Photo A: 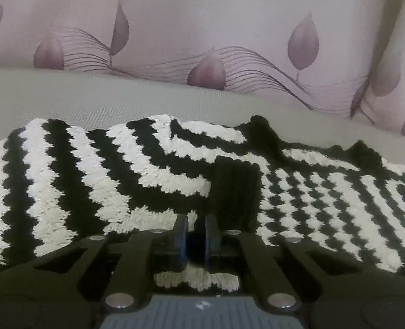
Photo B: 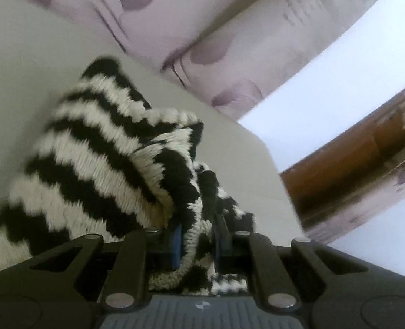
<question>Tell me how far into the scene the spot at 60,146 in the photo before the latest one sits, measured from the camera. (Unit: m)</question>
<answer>0.202</answer>
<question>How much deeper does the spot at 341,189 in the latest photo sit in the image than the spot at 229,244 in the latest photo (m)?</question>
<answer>1.116</answer>
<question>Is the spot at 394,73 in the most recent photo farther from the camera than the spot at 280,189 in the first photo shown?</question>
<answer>Yep</answer>
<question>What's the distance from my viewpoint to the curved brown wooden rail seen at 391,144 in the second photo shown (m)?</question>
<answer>1.026</answer>
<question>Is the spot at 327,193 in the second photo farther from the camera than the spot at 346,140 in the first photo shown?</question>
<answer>Yep</answer>
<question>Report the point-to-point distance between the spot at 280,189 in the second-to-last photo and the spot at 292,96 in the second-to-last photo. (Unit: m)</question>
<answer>0.271</answer>
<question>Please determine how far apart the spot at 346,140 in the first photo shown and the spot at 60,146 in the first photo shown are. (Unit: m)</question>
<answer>0.383</answer>
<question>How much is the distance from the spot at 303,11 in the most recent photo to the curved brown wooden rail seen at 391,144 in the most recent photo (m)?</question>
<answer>0.921</answer>
